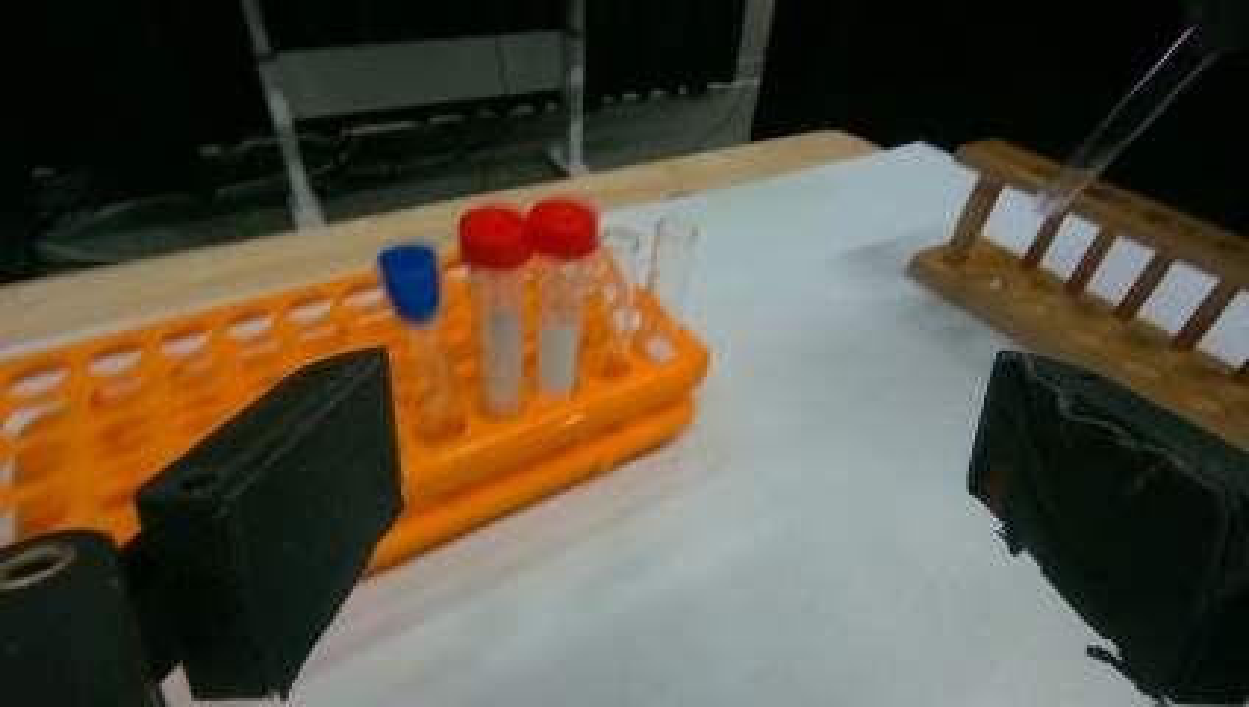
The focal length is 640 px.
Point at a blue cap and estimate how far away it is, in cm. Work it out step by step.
Pixel: (405, 260)
Endpoints: (406, 245), (413, 321)
Span in pixels = √((413 − 406)² + (321 − 245)²) = 76 px
True span ≈ 2.1 cm
Depth = focal length × true span / span in pixels = 640 × 2.1 / 76 = 17.7 cm
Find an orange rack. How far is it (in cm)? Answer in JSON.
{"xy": [116, 399], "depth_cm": 22.4}
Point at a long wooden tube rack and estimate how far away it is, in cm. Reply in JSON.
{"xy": [1091, 331], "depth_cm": 35.1}
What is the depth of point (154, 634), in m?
0.060
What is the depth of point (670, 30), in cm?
230.3
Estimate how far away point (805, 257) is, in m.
0.420
